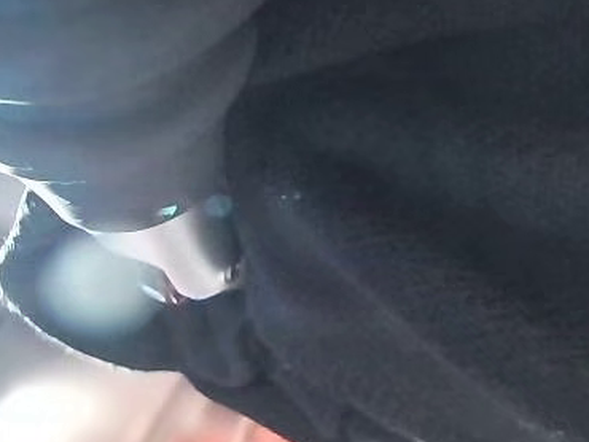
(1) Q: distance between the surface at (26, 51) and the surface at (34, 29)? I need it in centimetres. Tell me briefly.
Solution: Somewhere around 0.3 cm.
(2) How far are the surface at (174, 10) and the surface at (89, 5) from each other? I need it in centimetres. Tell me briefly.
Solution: 0.9 cm or so.
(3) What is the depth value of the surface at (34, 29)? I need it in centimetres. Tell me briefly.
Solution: Looks like 5.8 cm.
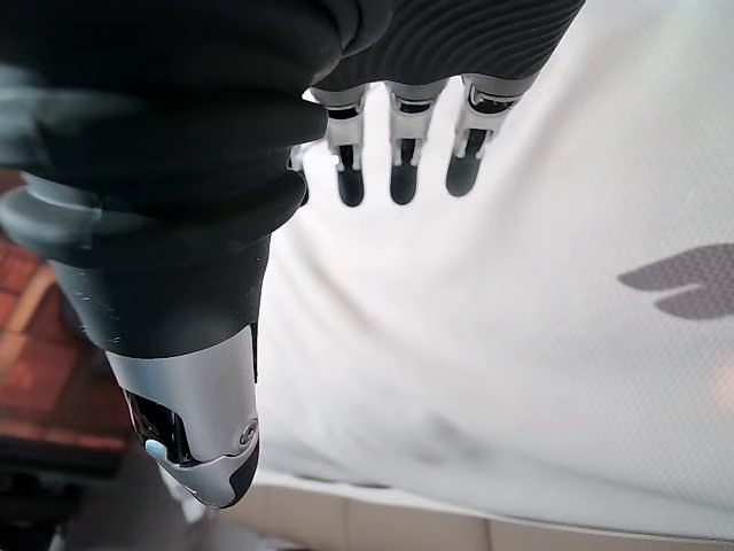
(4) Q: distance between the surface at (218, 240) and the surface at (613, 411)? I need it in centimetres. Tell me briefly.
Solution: Somewhere around 21.6 cm.
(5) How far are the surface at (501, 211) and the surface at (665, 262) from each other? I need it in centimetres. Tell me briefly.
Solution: 8.6 cm or so.
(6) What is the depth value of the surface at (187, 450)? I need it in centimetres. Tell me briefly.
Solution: Looks like 7.7 cm.
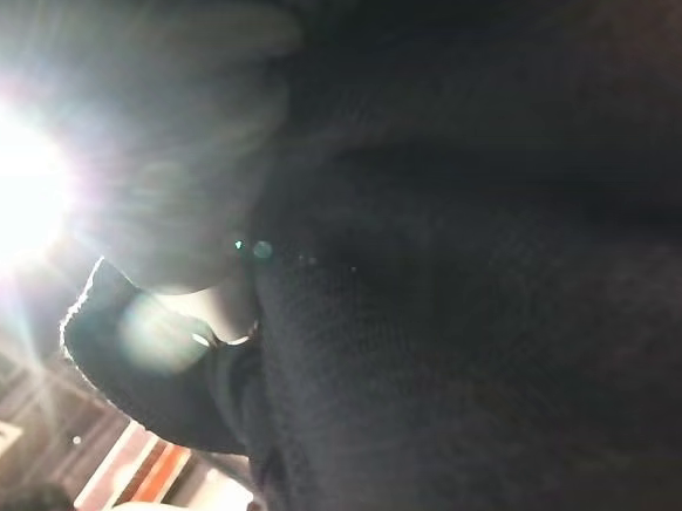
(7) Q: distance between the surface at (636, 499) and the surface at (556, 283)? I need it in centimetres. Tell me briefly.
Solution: Somewhere around 4.4 cm.
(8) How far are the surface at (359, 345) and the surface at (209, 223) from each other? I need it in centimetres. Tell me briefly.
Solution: 3.4 cm or so.
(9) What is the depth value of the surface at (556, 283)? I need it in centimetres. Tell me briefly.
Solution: Looks like 6.2 cm.
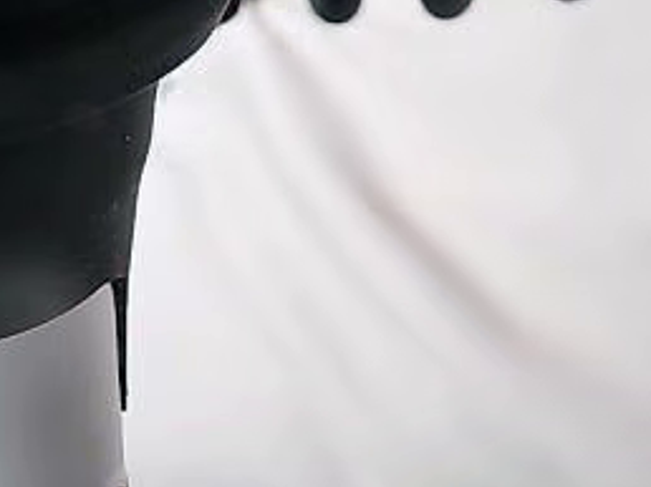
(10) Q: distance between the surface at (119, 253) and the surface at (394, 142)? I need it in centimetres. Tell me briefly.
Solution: Somewhere around 31.7 cm.
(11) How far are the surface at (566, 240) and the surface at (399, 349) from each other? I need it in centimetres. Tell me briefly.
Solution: 9.1 cm or so.
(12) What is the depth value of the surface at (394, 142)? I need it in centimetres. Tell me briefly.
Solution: Looks like 38.5 cm.
